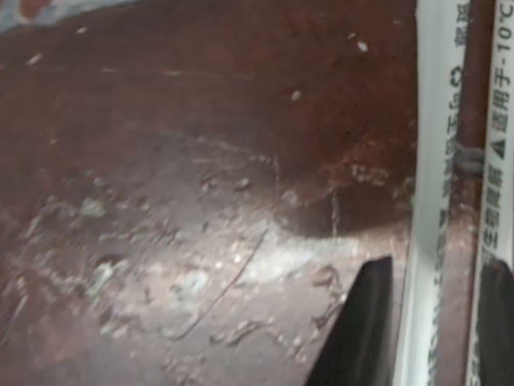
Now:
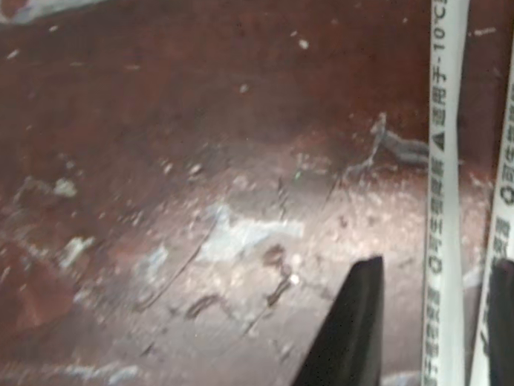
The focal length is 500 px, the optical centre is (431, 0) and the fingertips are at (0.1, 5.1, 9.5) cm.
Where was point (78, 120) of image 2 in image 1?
[109, 133]
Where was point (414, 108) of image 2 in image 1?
[476, 114]
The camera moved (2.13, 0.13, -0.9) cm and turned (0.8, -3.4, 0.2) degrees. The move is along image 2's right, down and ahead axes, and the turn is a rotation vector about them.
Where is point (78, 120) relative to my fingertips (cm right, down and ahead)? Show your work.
Match in image 1: (109, 133)
Lens distortion: small
With the camera's turn undone = (109, 133) rotated by (-0.8, 3.4, -0.2) degrees = (149, 137)
Shift in x = 149 − 78 = 71 px
Pixels from centre = 149 − 431 = -282 px
Depth = (focal length × move right − pixels from centre × move ahead) / shift = (500 × 2.13 − (-282) × (-0.9)) / 71 = (1065 − 253.8) / 71 = 811.2 / 71 = 11.4 cm
Right of the camera ≈ -8.1 cm
Down from the camera ≈ 2.5 cm
Offset = (right, down, depth) − fingertips = (-8.1, 2.5, 11.4) − (0.1, 5.1, 9.5) = (-8.2, -2.6, 1.9) cm
If I closed now, would that point be between the fingertips? no
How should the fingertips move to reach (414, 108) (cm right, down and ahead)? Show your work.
Match in image 1: (476, 114)
Lens distortion: small
With the camera's turn undone = (476, 114) rotated by (-0.8, 3.4, -0.2) degrees = (507, 122)
Shift in x = 507 − 414 = 93 px
Pixels from centre = 507 − 431 = 76 px
Depth = (focal length × move right − pixels from centre × move ahead) / shift = (500 × 2.13 − 76 × (-0.9)) / 93 = (1065 − (-68.4)) / 93 = 1133.4 / 93 = 12.2 cm
Right of the camera = (x − centre x) × depth / focal length = (414 − 431) × 12.2 / 500 = -0.4 cm
Down from the camera = (y − centre y) × depth / focal length = (108 − 0) × 12.2 / 500 = 2.6 cm
Offset = (right, down, depth) − fingertips = (-0.4, 2.6, 12.2) − (0.1, 5.1, 9.5) = (-0.5, -2.5, 2.7) cm
If I closed now, would that point be between the fingertips? no
